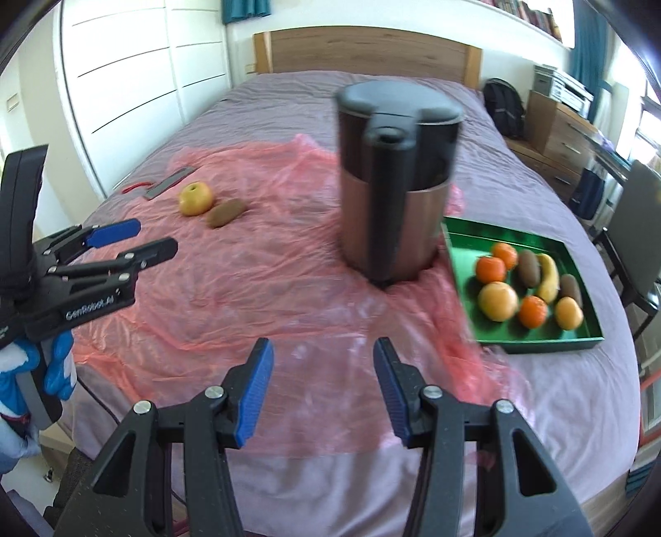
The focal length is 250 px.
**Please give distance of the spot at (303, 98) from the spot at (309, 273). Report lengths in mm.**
about 1131 mm

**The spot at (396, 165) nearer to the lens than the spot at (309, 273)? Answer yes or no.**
yes

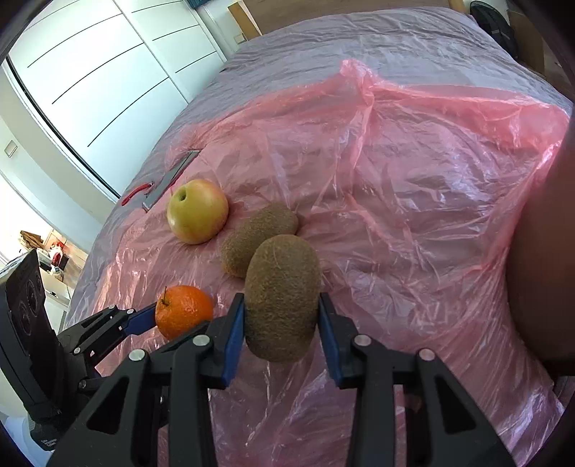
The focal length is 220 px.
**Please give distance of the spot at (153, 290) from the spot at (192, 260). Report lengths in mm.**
about 63 mm

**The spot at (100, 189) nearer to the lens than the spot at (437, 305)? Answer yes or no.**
no

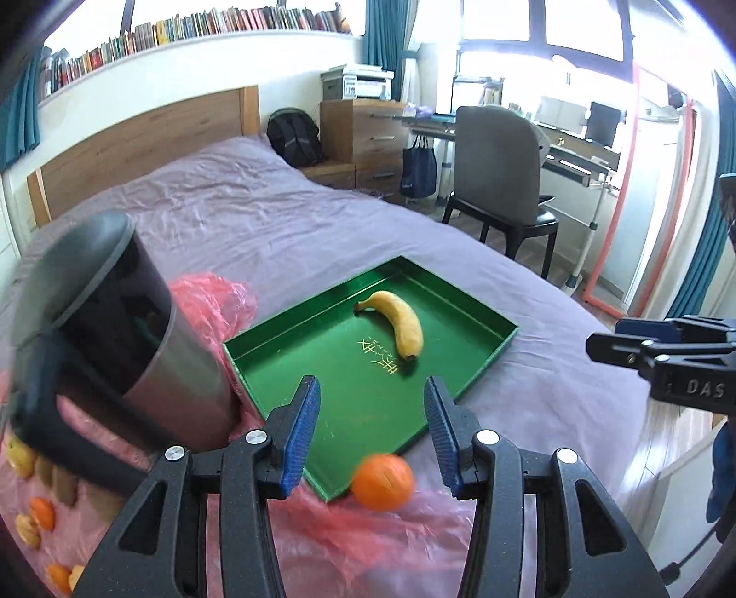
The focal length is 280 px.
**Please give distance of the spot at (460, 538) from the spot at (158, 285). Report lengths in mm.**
about 304 mm

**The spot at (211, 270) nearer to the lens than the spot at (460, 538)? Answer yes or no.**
no

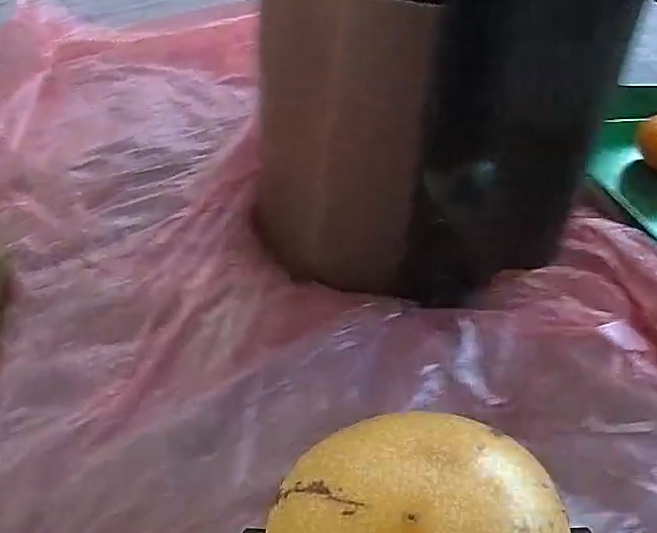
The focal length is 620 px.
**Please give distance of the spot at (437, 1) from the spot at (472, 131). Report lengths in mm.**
about 51 mm

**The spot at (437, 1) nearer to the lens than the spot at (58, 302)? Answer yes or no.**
yes

